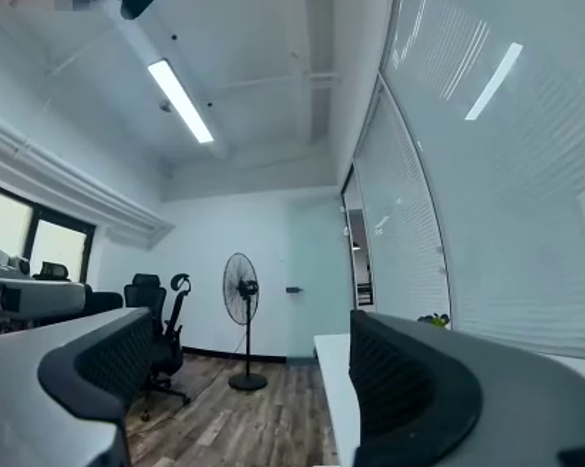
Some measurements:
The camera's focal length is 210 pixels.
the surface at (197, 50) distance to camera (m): 1.69
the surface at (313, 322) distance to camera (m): 2.81
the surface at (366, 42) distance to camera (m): 1.25
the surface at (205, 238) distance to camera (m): 3.13
